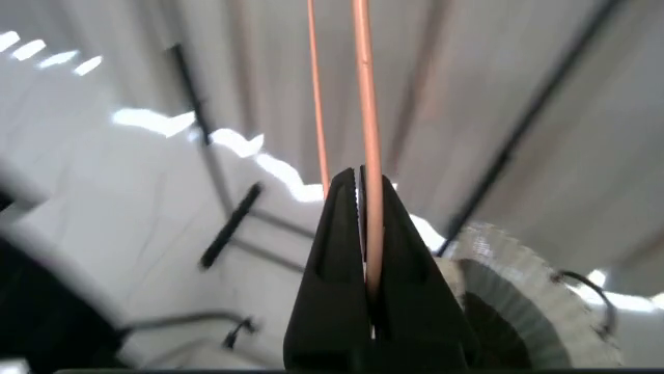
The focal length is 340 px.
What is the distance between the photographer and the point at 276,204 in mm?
1403

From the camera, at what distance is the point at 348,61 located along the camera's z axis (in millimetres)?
967

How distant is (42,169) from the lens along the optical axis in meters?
1.446

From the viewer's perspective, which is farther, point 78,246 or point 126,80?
point 126,80

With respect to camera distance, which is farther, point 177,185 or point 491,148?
point 177,185

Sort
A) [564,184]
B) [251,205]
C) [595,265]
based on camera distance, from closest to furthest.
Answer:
1. [564,184]
2. [595,265]
3. [251,205]

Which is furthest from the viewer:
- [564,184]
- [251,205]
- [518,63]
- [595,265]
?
[251,205]

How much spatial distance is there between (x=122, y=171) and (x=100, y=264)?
437mm

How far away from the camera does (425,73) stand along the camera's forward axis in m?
0.912

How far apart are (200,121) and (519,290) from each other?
96.4 cm

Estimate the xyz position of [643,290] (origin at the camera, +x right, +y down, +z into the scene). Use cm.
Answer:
(104.3, 35.1, 109.7)

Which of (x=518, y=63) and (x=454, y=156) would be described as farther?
(x=454, y=156)

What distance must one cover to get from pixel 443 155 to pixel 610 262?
63.2cm

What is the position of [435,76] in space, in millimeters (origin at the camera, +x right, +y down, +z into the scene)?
(285, -289, 898)

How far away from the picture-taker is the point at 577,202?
948 millimetres

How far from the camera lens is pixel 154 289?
3.814ft

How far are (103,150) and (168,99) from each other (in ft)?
1.287

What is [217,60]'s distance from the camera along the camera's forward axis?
1211 mm

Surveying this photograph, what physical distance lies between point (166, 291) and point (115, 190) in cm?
53.6

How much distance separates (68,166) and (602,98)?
1904 millimetres

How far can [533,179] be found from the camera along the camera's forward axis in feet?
3.227

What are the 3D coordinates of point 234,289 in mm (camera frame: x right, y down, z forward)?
(-330, 369, 1184)

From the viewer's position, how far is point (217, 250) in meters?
1.247
